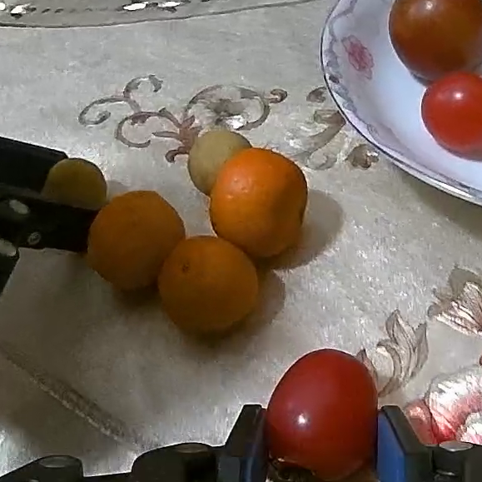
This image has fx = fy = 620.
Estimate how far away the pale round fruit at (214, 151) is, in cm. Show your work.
Real span ≈ 2.3 cm
Edges: (190, 180), (233, 131)
Span in pixels = √((233 - 190)² + (180 - 131)²) = 65 px
Distance from the camera = focal length · real span / span in pixels = 620 · 2.3 / 65 = 21.9 cm
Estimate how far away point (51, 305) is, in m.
0.204
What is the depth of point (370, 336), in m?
0.186
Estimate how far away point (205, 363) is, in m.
0.187
